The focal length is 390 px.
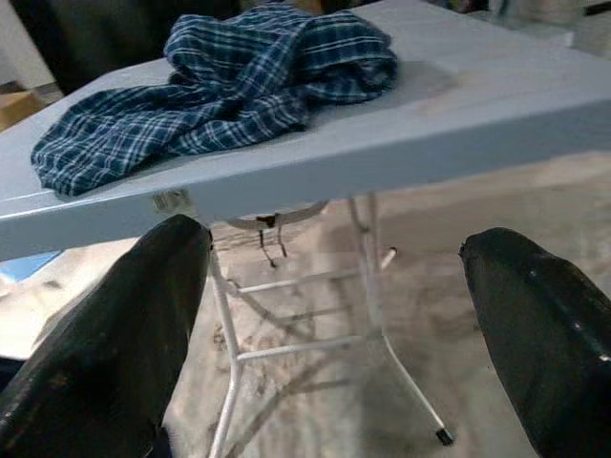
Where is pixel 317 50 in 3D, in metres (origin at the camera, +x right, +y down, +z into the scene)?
(0.011, -0.150, 0.331)

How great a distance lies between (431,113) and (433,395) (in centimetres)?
74.2

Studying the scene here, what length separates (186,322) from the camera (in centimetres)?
8.6

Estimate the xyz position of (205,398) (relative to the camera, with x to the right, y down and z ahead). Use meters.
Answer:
(-0.245, 0.425, 0.961)

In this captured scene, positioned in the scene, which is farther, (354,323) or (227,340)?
(354,323)

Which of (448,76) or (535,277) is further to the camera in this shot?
(448,76)

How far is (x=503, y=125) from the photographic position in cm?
27.7

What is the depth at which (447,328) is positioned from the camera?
38.32 inches

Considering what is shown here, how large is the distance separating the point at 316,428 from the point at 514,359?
0.89m

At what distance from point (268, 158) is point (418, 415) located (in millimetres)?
760

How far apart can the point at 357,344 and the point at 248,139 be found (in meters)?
0.81

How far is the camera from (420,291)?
1087mm

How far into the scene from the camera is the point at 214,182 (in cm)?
29.1

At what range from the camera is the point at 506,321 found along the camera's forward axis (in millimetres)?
80

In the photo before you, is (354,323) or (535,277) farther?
(354,323)

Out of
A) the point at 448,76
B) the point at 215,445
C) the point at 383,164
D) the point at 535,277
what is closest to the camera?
the point at 535,277

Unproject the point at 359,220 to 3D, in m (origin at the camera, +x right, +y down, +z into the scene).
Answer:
(0.113, -0.011, 0.813)

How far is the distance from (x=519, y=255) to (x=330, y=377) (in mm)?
943

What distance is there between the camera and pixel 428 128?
11.39 inches

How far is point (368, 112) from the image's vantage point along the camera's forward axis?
13.13 inches

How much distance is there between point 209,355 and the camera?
1.06 meters

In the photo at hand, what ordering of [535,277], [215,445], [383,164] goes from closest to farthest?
[535,277] → [383,164] → [215,445]

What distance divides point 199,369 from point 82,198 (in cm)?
83.9
